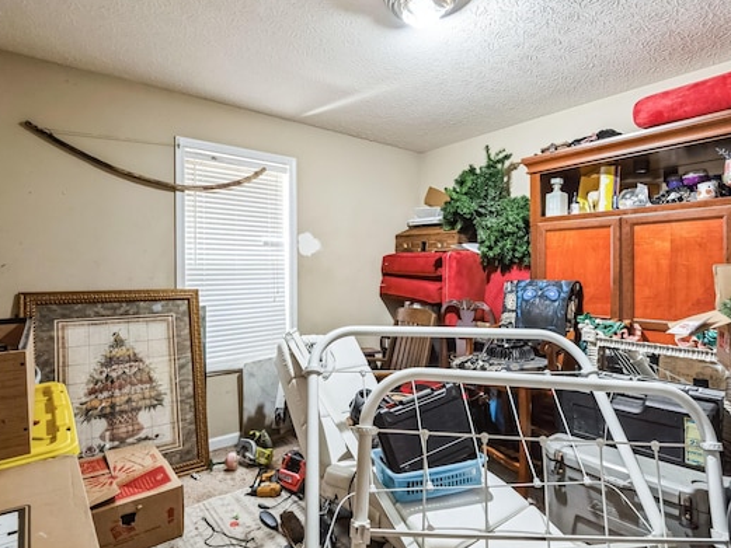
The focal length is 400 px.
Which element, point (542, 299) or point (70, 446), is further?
point (542, 299)

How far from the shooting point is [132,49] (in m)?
2.14

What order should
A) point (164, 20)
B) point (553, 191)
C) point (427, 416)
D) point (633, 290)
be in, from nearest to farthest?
point (427, 416)
point (164, 20)
point (633, 290)
point (553, 191)

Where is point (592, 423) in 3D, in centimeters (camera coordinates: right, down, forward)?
(112, 74, 196)

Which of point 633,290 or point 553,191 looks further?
point 553,191

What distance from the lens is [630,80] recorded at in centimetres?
248

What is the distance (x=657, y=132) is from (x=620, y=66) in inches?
19.8

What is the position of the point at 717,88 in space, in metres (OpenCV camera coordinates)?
(1.65, -0.87, 1.89)

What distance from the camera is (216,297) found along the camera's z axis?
2894 millimetres

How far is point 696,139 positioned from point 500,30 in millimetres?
1118

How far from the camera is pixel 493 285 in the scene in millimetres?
3122

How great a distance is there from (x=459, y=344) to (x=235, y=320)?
1.68m

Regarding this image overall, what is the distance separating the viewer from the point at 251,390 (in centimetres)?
296

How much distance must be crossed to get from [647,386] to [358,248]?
2.87m

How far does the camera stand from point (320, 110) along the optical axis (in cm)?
299

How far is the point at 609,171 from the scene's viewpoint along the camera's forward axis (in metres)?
2.39

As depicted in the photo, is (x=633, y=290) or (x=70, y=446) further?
(x=633, y=290)

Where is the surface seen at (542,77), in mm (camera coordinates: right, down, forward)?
(1071, -1189, 2435)

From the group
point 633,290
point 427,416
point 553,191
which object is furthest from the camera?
point 553,191

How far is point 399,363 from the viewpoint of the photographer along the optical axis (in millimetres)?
3042

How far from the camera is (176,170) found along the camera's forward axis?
269 centimetres

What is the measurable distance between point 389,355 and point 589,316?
1418 mm

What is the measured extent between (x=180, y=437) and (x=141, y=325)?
77cm
